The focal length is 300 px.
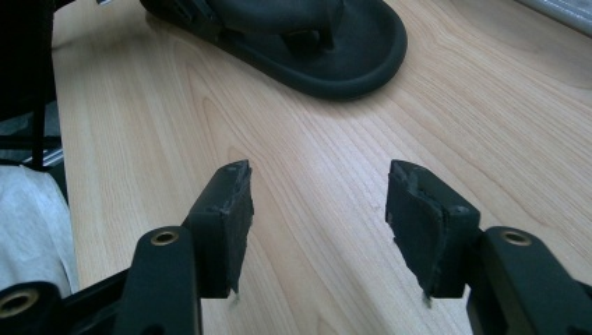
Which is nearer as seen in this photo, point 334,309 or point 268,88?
point 334,309

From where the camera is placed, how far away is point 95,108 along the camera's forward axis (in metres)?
0.271

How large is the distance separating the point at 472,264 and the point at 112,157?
254mm

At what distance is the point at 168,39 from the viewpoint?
0.299 meters

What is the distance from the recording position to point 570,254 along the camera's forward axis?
0.498 feet

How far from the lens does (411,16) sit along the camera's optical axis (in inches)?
9.96

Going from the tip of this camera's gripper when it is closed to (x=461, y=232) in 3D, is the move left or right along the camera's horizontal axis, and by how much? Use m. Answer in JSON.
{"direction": "right", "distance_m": 0.030}

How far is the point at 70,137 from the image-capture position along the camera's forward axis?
10.24 inches

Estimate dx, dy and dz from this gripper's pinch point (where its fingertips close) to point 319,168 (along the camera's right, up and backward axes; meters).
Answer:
(0.007, 0.006, -0.089)

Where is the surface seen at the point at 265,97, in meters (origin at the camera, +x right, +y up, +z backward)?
(-0.023, 0.055, -0.239)

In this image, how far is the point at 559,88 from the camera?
0.197 meters

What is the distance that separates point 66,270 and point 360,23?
274 millimetres

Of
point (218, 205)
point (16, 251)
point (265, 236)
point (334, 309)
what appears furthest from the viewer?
point (16, 251)

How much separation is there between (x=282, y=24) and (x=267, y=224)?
134 millimetres

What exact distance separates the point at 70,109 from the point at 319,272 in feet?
0.884

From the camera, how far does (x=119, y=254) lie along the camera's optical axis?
0.198 m

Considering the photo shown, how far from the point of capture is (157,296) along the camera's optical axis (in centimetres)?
5.3

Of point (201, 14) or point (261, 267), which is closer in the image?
point (261, 267)

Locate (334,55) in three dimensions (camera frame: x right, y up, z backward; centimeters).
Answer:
(2.9, 8.3, -22.6)

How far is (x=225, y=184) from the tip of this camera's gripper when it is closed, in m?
0.040

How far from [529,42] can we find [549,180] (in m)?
0.112

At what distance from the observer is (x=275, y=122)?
22.6 centimetres

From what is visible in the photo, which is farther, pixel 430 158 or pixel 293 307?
pixel 430 158

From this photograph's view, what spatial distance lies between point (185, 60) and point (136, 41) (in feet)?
0.244

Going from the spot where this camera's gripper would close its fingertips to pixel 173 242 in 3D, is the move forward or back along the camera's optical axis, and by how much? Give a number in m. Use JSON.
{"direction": "back", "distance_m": 0.046}

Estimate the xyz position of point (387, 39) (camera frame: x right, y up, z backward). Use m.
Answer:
(0.067, 0.093, -0.220)

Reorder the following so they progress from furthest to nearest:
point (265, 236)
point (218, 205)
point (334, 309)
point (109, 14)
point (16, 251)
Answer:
point (109, 14), point (16, 251), point (265, 236), point (334, 309), point (218, 205)
